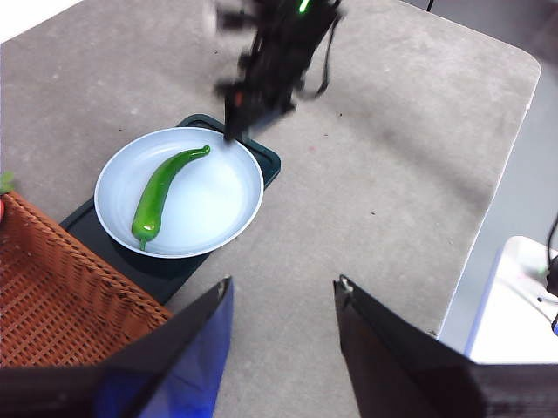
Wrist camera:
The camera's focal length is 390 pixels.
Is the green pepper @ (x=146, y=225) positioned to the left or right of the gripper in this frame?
Left.

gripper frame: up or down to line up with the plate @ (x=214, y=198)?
Down.

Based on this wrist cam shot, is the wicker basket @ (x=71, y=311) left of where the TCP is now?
Yes.

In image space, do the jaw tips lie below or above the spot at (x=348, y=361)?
Above.

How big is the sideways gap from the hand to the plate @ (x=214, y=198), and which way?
9.4 centimeters left.

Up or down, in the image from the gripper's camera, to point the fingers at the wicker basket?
Down.

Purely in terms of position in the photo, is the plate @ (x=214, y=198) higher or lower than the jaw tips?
Higher.

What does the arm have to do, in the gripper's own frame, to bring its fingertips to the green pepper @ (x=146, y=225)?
15.9 centimeters left, 10.4 centimeters down, 30.1 centimeters forward.

